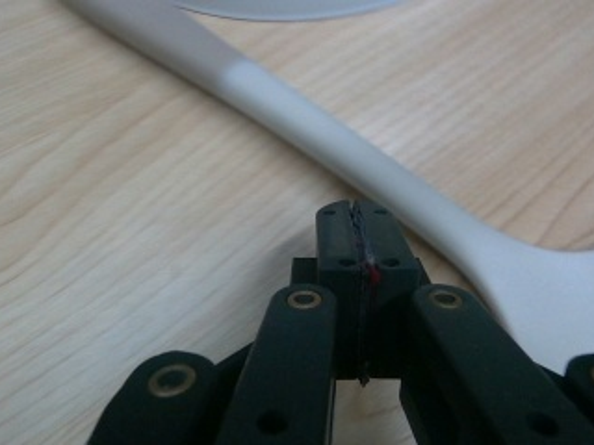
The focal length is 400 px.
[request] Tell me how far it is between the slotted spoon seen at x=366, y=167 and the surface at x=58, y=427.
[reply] 0.106m.
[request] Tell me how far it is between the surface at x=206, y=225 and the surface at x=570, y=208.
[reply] 0.114m.
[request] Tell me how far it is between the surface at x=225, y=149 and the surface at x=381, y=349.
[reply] 0.087m.
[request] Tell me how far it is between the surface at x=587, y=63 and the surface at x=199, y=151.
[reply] 0.147m.
